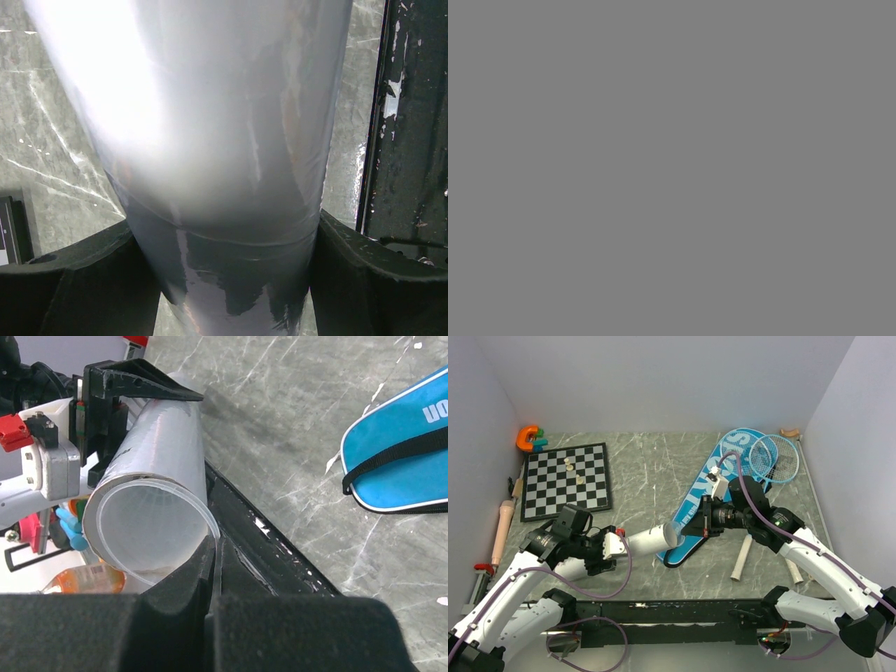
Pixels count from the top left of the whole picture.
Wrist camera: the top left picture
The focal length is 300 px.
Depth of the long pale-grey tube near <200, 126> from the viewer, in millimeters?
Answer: Approximately 58 mm.
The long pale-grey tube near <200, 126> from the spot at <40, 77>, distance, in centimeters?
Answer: About 30.2 cm.
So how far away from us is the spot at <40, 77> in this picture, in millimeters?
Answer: Approximately 297 mm.
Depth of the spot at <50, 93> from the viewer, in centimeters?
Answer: Approximately 29.7 cm.
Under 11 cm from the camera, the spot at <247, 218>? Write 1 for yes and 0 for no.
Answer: 1
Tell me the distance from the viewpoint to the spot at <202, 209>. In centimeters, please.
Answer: The camera is 6.9 cm from the spot at <202, 209>.
